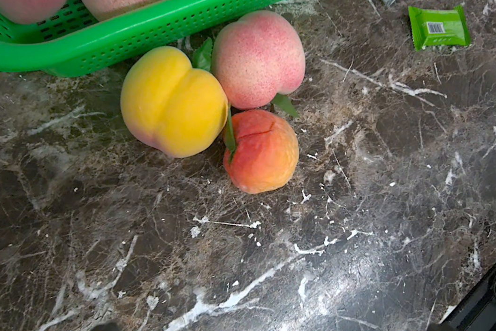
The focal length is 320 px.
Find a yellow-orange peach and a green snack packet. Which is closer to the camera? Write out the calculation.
Yellow-orange peach: pixel (261, 167), depth ≈ 25.1 cm
Green snack packet: pixel (439, 26), depth ≈ 39.7 cm
Compare the depths: 25.1 < 39.7
Answer: yellow-orange peach
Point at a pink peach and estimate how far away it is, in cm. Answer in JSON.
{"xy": [257, 50], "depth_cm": 25.5}
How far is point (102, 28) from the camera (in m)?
0.20
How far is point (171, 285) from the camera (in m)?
0.27
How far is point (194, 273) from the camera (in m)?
0.28
